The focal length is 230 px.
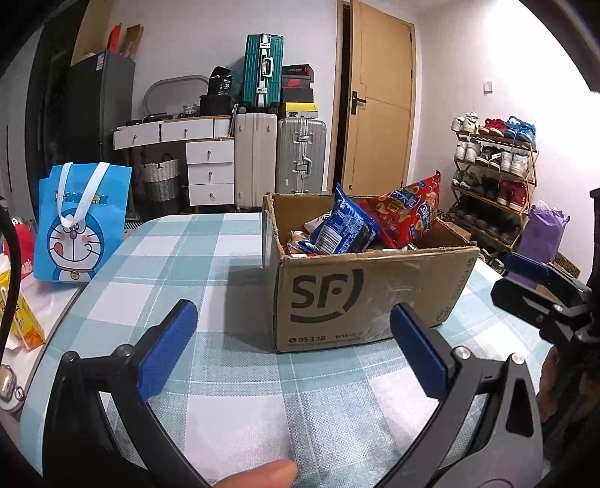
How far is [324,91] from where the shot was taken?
2215 millimetres

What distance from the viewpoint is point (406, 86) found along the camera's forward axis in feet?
7.386

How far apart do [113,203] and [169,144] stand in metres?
1.953

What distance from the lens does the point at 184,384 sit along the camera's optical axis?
0.604 ft

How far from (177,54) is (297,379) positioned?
296.2cm

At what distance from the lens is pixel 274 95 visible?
1798mm

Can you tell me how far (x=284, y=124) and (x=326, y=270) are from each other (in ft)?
6.435

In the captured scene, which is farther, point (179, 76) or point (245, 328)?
point (179, 76)

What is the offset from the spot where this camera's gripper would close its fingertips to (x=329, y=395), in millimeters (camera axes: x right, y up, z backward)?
(36, -126, -62)

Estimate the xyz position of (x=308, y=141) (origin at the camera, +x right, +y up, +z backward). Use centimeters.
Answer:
(13.2, 84.4, -194.1)

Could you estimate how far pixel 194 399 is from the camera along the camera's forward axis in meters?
0.172

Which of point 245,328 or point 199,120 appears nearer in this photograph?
point 245,328

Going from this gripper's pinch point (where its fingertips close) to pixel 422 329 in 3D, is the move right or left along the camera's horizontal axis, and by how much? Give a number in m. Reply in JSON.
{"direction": "right", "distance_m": 0.053}

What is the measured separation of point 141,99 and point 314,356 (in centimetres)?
290.3

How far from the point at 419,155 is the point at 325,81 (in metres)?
1.534

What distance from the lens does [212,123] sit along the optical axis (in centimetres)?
177.0

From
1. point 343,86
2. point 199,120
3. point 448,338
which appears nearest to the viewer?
point 448,338

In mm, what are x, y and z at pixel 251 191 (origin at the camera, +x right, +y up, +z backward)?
(-388, 413, -2083)

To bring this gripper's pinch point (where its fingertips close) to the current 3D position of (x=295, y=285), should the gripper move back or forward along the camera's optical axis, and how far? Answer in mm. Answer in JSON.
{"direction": "forward", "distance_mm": 64}

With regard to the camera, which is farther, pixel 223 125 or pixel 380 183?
pixel 380 183

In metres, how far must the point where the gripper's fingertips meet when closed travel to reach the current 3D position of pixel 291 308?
0.083

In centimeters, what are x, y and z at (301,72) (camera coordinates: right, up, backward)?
(8.3, 161.3, -186.7)

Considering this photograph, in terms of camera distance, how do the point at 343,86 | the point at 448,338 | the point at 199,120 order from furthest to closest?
the point at 343,86 > the point at 199,120 > the point at 448,338

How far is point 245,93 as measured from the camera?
175.3 cm

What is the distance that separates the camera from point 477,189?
1.520 meters

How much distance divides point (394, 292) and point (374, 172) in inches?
106.73

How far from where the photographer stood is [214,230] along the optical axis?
53.4cm
